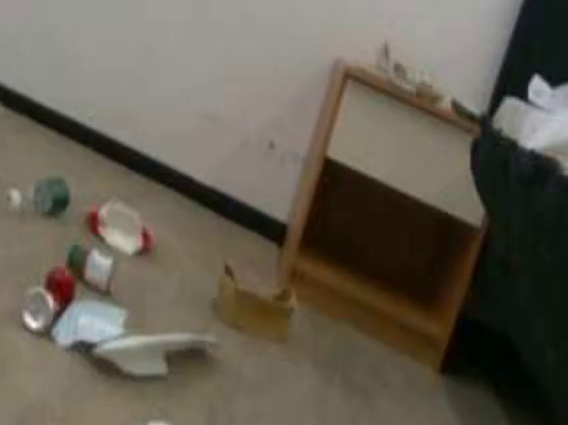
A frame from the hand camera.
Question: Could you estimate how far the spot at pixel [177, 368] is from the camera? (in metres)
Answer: 1.117

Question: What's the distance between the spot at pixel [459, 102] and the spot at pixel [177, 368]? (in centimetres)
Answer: 106.2

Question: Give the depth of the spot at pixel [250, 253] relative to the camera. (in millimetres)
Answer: 1762

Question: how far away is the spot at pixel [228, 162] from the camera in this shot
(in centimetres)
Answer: 188.5

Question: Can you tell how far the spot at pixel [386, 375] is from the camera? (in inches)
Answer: 58.5

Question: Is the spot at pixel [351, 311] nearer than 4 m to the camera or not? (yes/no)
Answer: Yes.

